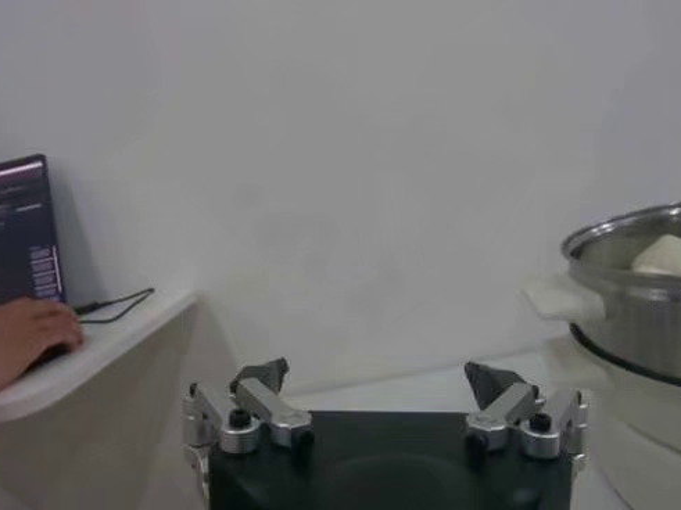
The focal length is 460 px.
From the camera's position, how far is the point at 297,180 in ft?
2.223

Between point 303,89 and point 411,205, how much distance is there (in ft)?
0.746

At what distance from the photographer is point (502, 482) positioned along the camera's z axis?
12.7cm

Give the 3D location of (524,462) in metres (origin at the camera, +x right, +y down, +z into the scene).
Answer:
(0.057, 0.064, 0.138)

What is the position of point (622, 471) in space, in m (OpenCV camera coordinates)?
(0.233, 0.179, 0.364)

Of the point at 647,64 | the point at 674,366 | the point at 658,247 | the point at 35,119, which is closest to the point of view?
the point at 674,366

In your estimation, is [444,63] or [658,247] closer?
[658,247]

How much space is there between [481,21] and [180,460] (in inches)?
32.82

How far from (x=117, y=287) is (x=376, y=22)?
1.840ft

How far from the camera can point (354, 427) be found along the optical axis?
160 mm

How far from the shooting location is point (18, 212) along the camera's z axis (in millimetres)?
685

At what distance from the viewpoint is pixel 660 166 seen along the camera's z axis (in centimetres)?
61.4

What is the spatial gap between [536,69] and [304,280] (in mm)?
446

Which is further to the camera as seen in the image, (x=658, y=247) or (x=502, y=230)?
(x=502, y=230)

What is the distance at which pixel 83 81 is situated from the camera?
27.04 inches

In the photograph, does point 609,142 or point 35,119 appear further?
point 35,119

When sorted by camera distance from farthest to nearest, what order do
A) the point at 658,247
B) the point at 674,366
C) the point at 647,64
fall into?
the point at 647,64 → the point at 658,247 → the point at 674,366

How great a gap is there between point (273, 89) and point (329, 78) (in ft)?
0.267

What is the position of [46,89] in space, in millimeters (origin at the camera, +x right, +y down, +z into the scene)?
(-439, -247, 695)

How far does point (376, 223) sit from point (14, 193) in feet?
1.751

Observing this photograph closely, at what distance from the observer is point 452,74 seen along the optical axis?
62.6 centimetres

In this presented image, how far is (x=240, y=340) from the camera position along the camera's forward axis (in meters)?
0.733

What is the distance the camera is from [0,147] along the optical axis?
2.360 feet
